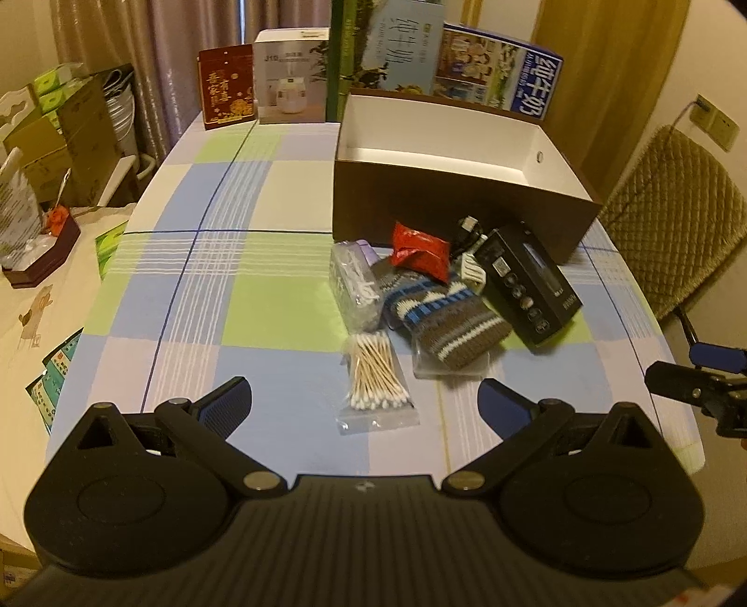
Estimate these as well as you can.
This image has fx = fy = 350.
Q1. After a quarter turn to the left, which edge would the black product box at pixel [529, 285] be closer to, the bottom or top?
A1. top

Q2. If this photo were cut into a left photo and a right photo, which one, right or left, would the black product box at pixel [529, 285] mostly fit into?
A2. right

